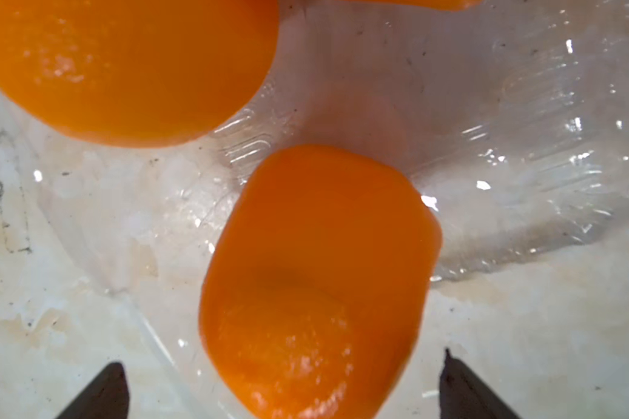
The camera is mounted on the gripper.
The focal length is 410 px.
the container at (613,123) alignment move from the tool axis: Right 110mm; up 37mm
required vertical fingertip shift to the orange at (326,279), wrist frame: Up 19mm
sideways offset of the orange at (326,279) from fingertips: Right 11mm
